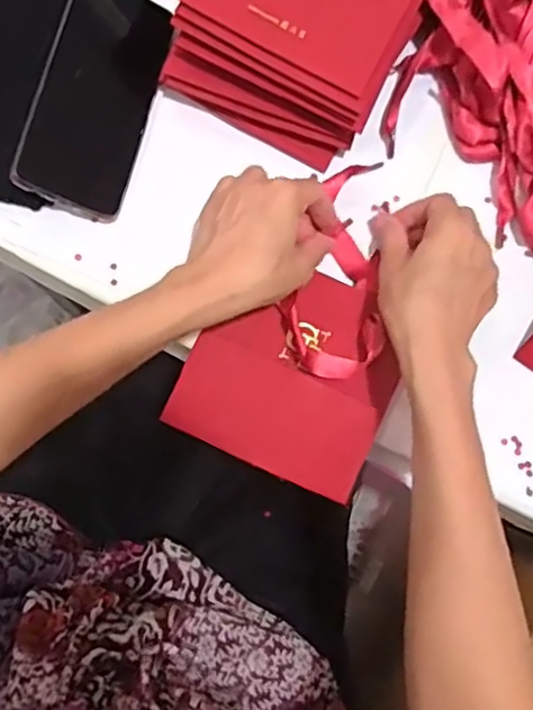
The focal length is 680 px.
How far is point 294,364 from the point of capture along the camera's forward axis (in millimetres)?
472

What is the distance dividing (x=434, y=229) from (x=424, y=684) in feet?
0.856

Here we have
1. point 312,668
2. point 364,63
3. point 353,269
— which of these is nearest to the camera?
point 364,63

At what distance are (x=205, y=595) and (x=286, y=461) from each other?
152mm

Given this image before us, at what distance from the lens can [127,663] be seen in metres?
0.457

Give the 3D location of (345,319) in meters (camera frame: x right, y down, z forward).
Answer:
(0.055, -0.026, 0.480)

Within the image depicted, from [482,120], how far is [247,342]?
0.770 feet

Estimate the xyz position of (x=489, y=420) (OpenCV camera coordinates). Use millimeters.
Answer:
(158, 46, 494)

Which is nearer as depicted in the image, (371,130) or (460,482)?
(460,482)

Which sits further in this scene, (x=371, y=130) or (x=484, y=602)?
(x=371, y=130)

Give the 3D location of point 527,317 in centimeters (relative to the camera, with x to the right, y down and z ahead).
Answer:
(19.0, -2.8, 50.3)

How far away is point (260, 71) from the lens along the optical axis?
1.507 ft

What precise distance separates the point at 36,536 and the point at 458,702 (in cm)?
33.1

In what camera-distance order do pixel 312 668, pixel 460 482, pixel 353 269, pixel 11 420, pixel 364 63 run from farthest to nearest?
1. pixel 312 668
2. pixel 353 269
3. pixel 364 63
4. pixel 460 482
5. pixel 11 420

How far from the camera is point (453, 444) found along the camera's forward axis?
394 millimetres

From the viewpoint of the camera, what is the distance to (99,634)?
48.0cm

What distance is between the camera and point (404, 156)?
1.667ft

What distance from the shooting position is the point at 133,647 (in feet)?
1.536

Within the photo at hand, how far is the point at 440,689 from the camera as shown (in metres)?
0.362

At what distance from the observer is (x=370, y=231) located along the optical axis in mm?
495

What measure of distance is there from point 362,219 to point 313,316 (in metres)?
0.084

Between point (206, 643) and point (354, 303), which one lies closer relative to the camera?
point (354, 303)

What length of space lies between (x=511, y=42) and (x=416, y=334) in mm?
245
